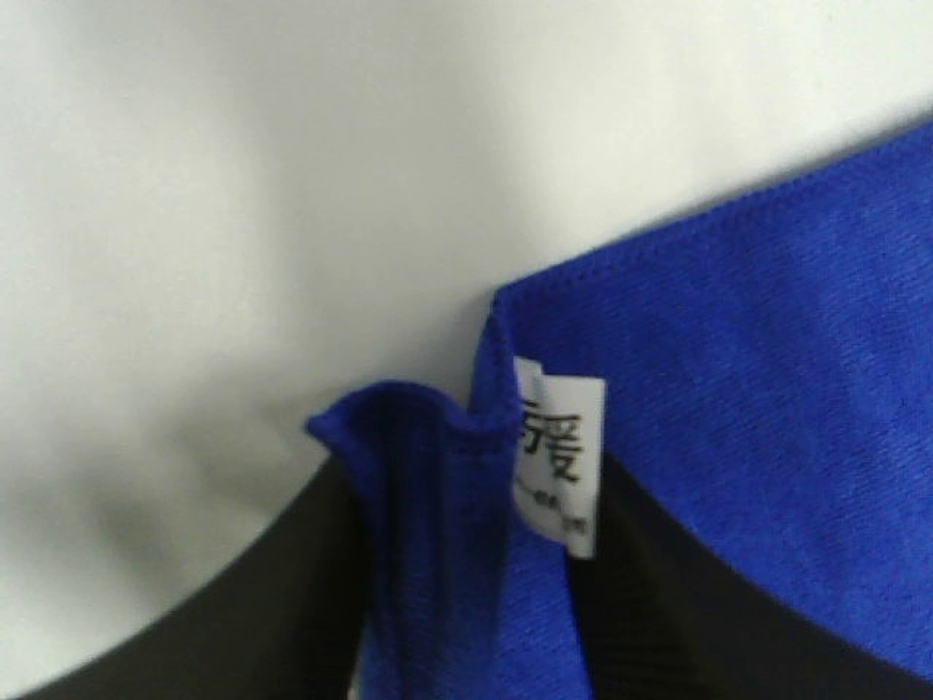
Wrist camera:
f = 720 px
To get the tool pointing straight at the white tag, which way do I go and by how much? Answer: right: 0.013 metres / up: 0.019 metres
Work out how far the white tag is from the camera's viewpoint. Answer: 0.100 metres
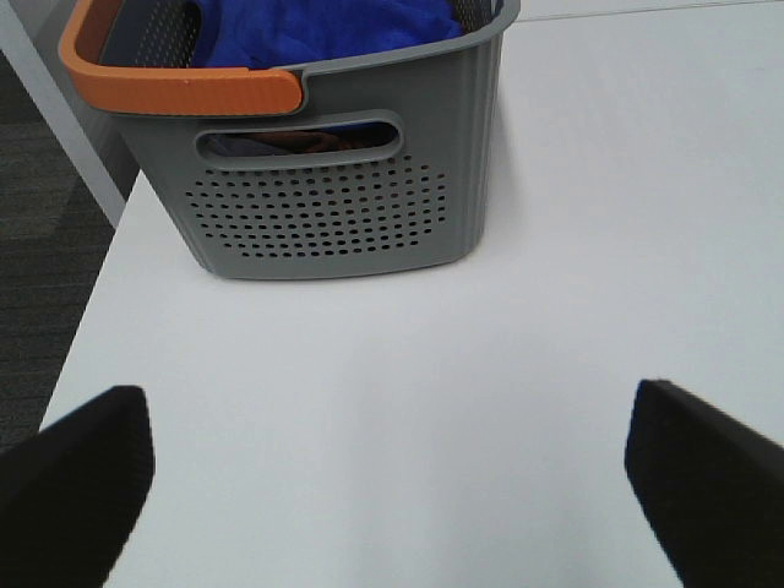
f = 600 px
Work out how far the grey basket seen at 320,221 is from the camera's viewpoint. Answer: 0.410 metres
